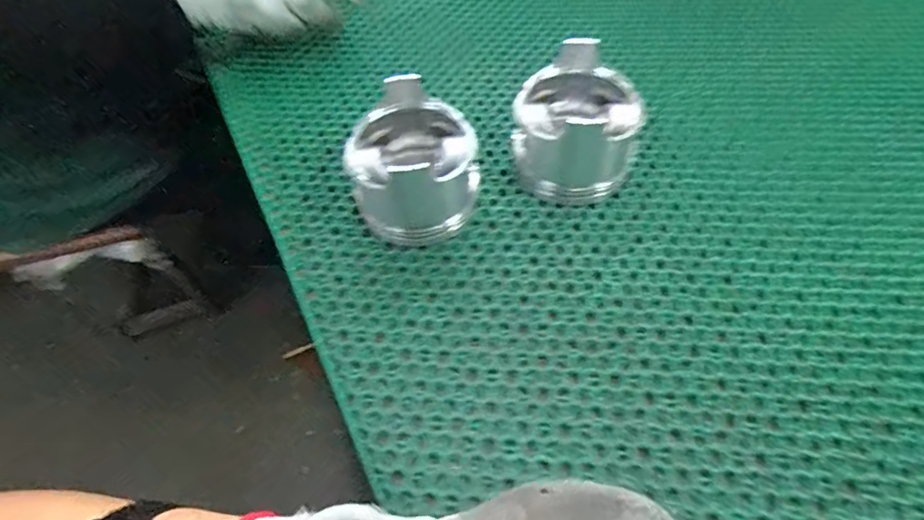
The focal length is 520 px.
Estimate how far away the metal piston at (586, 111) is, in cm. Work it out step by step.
Endpoints: (578, 38), (578, 204)
Actual size ≈ 12.0 cm
Size in pixels = 204 - 38 = 166 px
Depth = focal length * actual size / size in pixels = 520 * 12.0 / 166 = 37.6 cm
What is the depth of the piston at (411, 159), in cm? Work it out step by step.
Endpoints: (411, 73), (411, 247)
Actual size ≈ 12.2 cm
Size in pixels = 247 - 73 = 174 px
Depth = focal length * actual size / size in pixels = 520 * 12.2 / 174 = 36.5 cm
